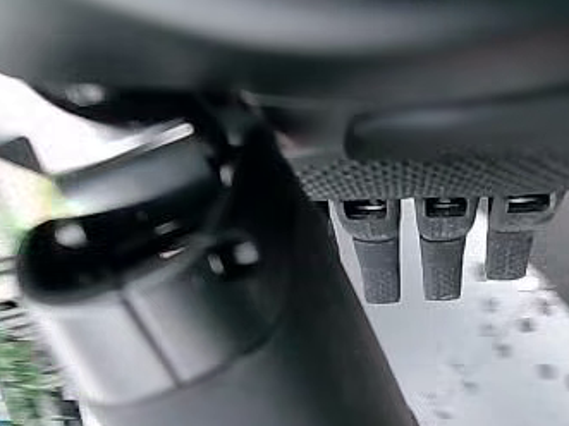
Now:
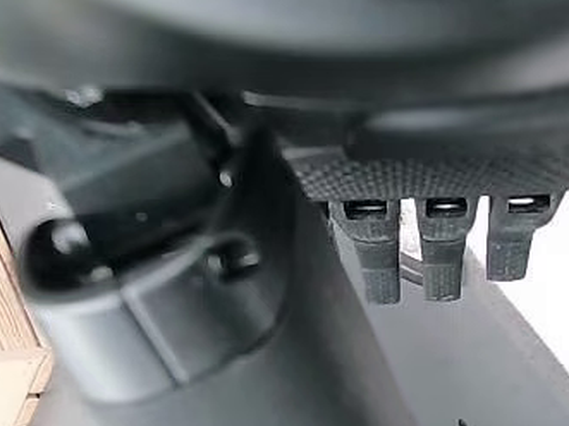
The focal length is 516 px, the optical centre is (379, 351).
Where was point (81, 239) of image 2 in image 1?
on the gripper
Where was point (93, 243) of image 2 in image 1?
on the gripper
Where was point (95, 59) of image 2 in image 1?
on the gripper
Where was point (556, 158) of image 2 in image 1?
on the gripper
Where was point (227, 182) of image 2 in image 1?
on the gripper
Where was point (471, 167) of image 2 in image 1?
on the gripper
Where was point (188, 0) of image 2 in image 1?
on the gripper
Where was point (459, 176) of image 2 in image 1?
on the gripper
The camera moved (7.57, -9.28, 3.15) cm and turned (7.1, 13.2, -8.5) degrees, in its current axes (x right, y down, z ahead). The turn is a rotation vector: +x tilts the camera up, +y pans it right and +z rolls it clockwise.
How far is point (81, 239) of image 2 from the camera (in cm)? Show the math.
In image 1: it moves with the camera, so can't triangulate
Estimated depth ≈ 5.7 cm
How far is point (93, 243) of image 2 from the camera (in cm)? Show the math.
In image 1: it moves with the camera, so can't triangulate
Estimated depth ≈ 5.6 cm
